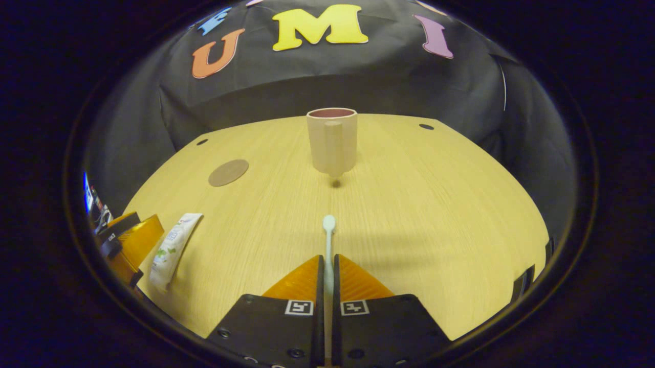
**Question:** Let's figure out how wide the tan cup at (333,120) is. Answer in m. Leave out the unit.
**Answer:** 0.070

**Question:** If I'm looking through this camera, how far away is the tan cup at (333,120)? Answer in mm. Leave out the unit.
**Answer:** 202

